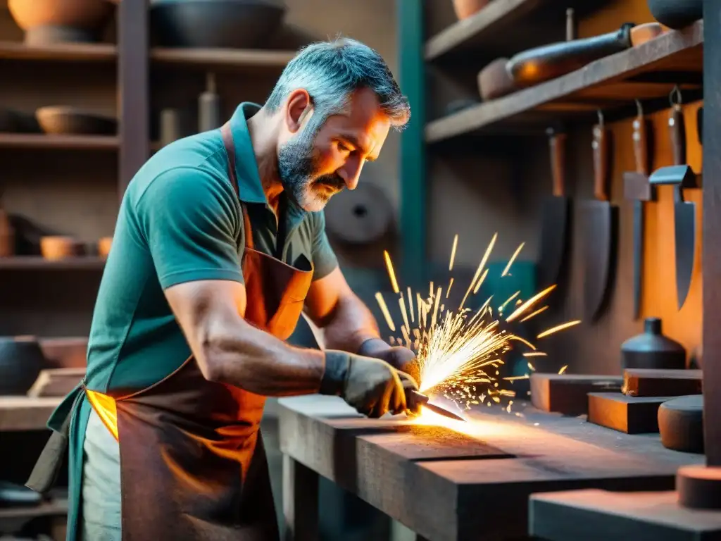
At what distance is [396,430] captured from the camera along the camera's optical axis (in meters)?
2.29

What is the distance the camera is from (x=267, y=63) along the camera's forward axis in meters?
4.12

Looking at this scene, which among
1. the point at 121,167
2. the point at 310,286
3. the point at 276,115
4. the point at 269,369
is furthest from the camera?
the point at 121,167

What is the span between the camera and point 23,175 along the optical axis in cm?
420

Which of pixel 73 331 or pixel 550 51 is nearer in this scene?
pixel 550 51

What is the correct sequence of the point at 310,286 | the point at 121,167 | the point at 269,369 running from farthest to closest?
the point at 121,167 → the point at 310,286 → the point at 269,369

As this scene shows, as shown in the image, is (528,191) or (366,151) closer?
(366,151)

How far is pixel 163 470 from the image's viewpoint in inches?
79.7

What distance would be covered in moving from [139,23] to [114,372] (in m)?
2.28

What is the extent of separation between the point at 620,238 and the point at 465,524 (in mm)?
1754

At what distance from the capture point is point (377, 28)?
171 inches

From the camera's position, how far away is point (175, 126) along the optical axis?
13.4 ft

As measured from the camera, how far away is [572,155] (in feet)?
11.7

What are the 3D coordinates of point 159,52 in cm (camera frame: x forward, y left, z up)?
(403, 82, 88)

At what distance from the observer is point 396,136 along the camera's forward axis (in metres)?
4.31

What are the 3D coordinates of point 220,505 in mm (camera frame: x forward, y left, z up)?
(2098, 295, -496)

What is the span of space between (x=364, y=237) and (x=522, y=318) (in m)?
0.79

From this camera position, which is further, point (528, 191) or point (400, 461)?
point (528, 191)

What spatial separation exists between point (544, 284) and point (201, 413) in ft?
6.04

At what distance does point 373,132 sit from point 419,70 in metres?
1.96

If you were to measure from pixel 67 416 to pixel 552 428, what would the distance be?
44.9 inches

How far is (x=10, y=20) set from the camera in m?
4.20

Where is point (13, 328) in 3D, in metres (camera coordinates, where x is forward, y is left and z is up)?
(4.16, 1.46, -0.24)
